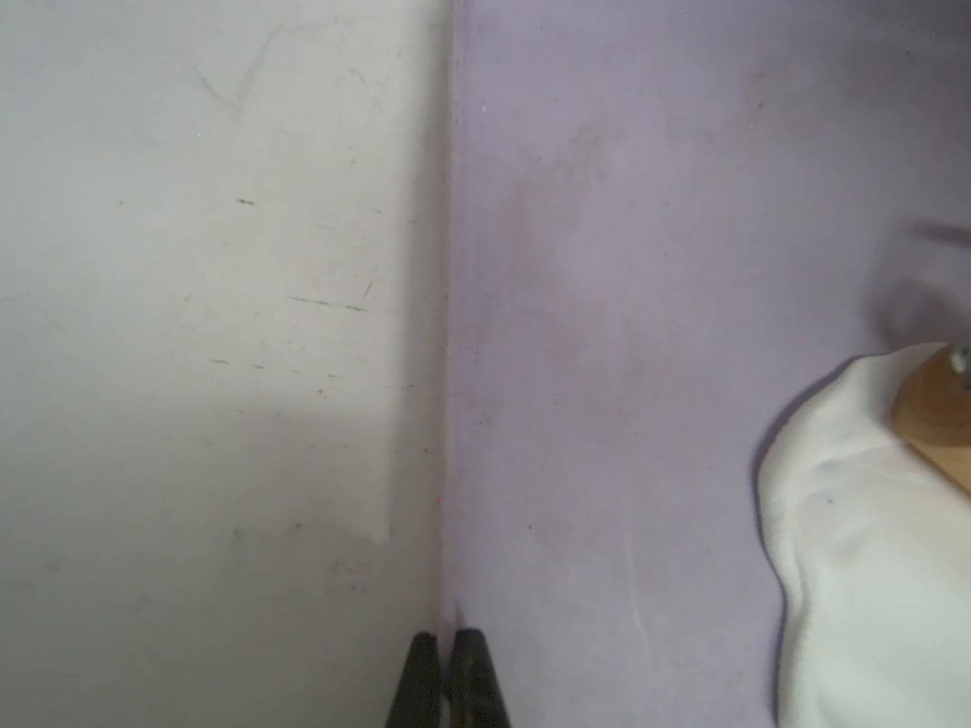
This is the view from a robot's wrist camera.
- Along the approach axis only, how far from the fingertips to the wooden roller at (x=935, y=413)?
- The approach-axis offset between the TCP and the wooden roller at (x=935, y=413) is 3.5 cm.
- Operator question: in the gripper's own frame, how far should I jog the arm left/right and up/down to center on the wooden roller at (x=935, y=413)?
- The sideways and vertical offset from the gripper's axis to the wooden roller at (x=935, y=413) is 12.2 cm right and 3.4 cm up.
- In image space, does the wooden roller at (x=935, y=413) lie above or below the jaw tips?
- In the shot, the wooden roller at (x=935, y=413) is above the jaw tips.
